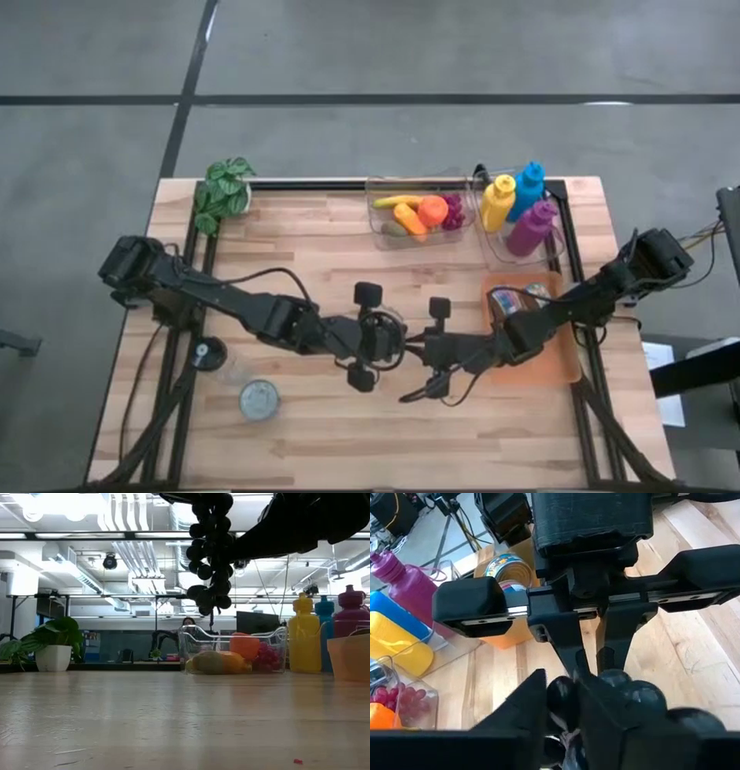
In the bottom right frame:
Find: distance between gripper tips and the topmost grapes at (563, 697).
1.1 centimetres.
